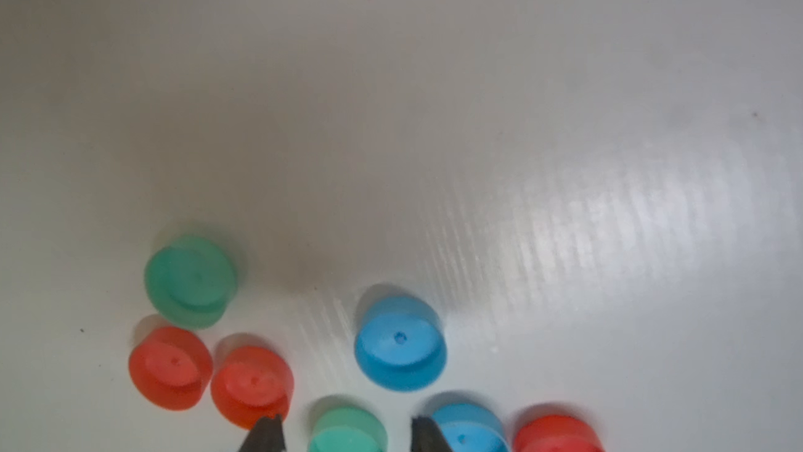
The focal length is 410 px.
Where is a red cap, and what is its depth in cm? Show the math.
Position in the image: (168, 359)
Opposite edges: (144, 340), (201, 397)
Apparent span = √((201 − 144)² + (397 − 340)²) = 81 px
Actual span ≈ 2.6 cm
Depth = focal length × actual span ÷ apparent span = 410 × 2.6 ÷ 81 = 13.2 cm
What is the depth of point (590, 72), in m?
0.093
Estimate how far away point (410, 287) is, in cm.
11.8
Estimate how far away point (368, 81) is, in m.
0.102
